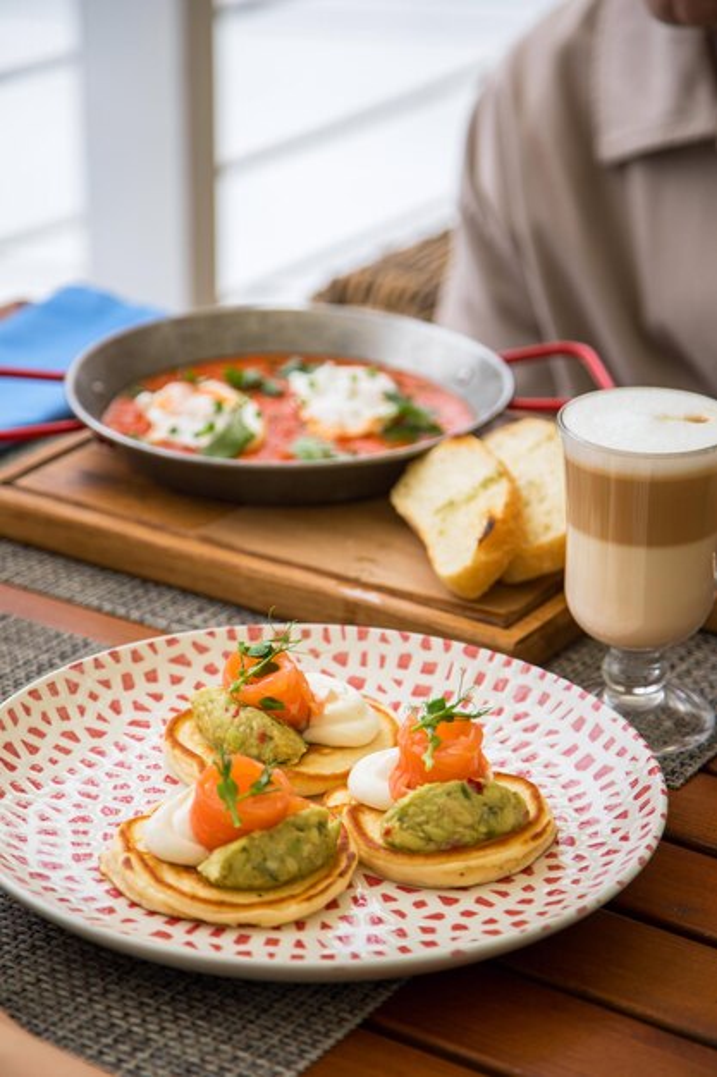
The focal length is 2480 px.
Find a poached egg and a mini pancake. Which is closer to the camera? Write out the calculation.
Poached egg: at (195, 412), depth: about 128.1 cm
Mini pancake: at (214, 898), depth: about 91.4 cm
Depths: 91.4 < 128.1
Answer: mini pancake
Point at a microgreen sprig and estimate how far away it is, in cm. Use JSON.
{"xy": [442, 716], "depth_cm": 96.0}
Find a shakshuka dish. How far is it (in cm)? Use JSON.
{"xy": [286, 408], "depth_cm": 132.0}
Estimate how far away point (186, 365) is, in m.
1.380
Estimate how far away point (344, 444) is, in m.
1.277
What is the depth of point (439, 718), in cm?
96.0
